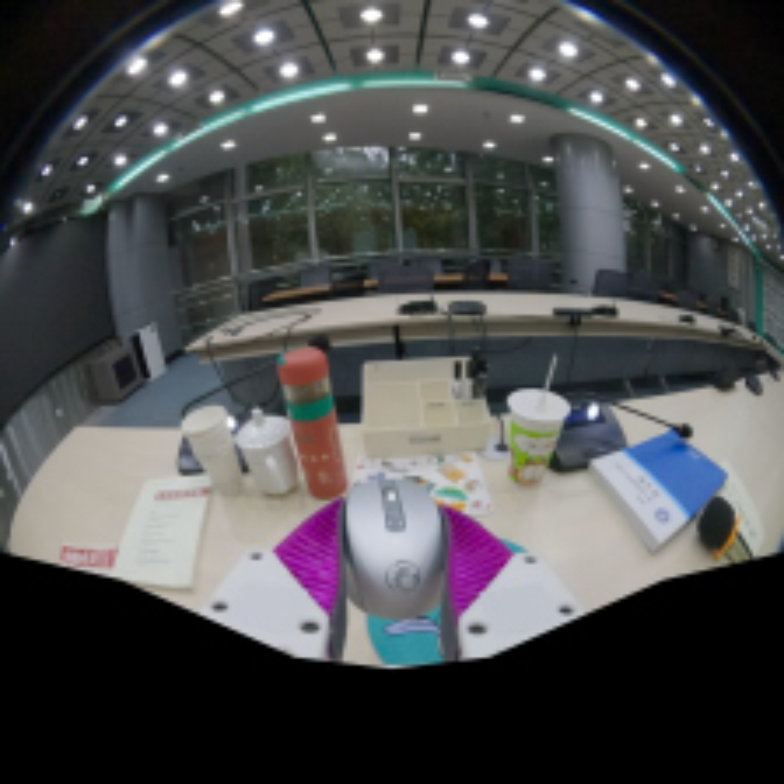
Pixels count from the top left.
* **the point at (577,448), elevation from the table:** 0.03m
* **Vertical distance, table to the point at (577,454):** 0.02m
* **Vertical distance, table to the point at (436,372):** 0.11m
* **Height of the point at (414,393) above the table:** 0.08m
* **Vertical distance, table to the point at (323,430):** 0.12m
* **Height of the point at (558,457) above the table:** 0.02m
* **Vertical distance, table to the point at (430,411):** 0.06m
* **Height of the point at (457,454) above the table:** 0.00m
